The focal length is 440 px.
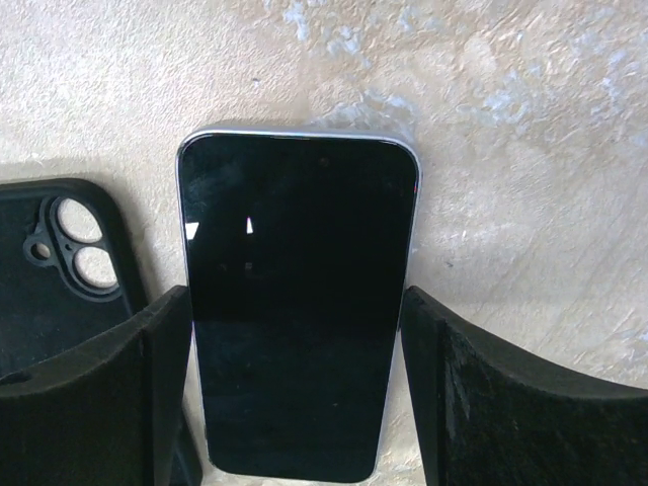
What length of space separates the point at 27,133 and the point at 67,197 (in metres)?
0.023

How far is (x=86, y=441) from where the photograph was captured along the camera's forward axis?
70 millimetres

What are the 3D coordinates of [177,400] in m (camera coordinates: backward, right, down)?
(-0.122, -0.042, 0.045)

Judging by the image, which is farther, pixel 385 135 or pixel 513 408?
pixel 385 135

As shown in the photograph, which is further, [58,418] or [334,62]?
[334,62]

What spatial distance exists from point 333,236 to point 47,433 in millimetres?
93

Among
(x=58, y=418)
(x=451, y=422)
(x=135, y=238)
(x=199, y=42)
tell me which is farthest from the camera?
(x=135, y=238)

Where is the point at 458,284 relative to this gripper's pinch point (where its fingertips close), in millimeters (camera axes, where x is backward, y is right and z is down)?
(-2, 54, -4)

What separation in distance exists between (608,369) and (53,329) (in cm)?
20.6

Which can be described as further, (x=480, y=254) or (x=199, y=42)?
(x=480, y=254)

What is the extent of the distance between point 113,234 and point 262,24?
79 millimetres

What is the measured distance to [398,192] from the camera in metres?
0.131

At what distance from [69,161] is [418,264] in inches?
4.61

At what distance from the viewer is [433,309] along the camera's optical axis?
119 mm

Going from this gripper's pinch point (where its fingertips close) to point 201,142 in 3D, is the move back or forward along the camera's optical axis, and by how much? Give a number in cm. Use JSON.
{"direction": "back", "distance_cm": 2.3}

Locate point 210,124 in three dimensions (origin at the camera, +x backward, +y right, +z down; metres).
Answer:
(-0.129, -0.034, -0.035)

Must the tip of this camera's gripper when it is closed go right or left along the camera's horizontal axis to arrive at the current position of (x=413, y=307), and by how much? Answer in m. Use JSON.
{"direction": "right", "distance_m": 0.035}

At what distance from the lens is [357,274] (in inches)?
5.62

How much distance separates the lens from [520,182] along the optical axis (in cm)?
13.6

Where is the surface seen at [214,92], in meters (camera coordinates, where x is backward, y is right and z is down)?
(-0.126, -0.032, -0.043)

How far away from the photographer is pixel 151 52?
12.1 cm

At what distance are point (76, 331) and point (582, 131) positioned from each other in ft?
0.590

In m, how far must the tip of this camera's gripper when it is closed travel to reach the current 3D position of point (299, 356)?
0.025

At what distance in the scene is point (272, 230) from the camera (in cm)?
13.6

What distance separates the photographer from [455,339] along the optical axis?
98mm

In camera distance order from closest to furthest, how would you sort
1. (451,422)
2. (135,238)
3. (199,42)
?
(451,422)
(199,42)
(135,238)

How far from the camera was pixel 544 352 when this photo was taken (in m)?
0.163
